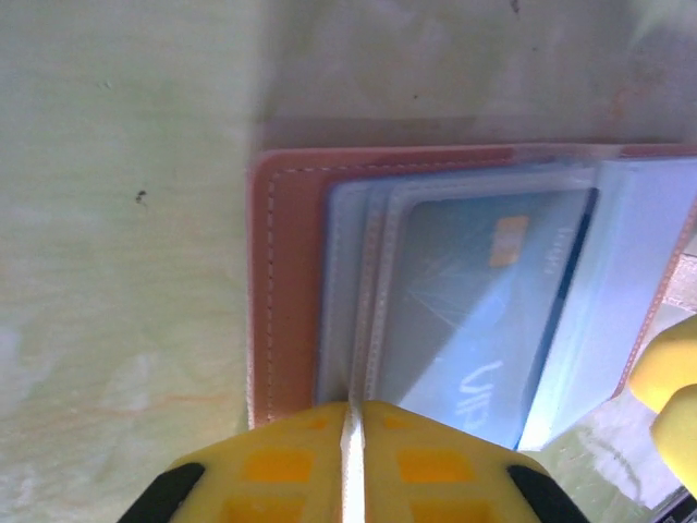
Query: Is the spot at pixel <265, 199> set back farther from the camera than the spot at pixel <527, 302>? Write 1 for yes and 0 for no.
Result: 0
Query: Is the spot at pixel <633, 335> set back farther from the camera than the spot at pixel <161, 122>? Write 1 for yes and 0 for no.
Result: 1
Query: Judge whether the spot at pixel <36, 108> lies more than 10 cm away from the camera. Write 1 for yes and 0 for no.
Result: 0
